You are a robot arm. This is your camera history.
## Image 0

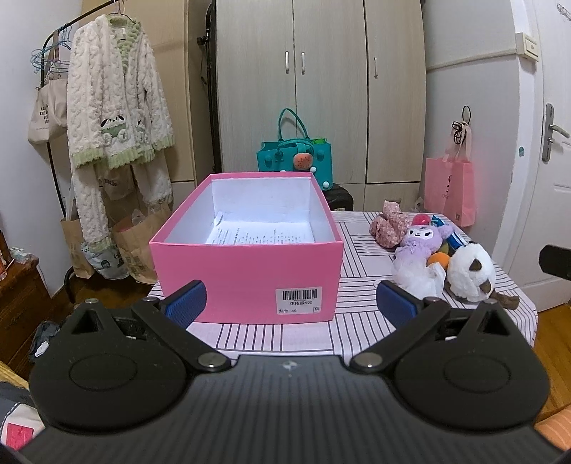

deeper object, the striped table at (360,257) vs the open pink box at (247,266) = The striped table.
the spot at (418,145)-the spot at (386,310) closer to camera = The spot at (386,310).
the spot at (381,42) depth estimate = 1.031 m.
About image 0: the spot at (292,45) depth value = 1.012 m.
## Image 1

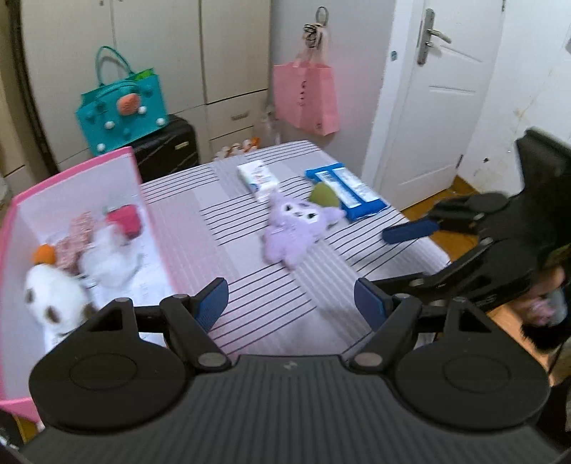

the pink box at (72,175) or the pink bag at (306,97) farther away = The pink bag.
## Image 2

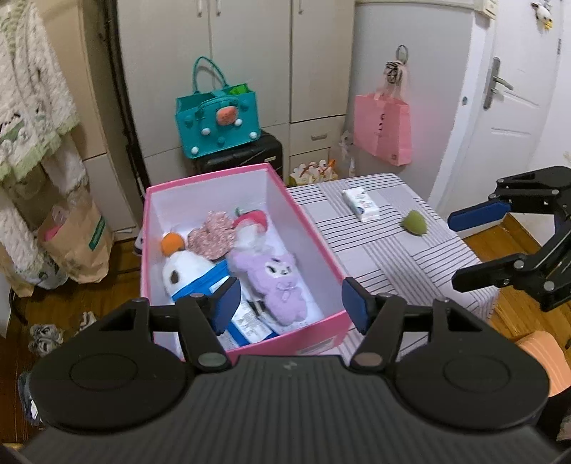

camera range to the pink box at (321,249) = 0.304 m.
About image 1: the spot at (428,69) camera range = 0.785 m.
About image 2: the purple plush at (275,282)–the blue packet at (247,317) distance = 0.059 m.
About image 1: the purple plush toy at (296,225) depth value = 0.326 m.
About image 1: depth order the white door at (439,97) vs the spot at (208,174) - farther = The white door at (439,97).
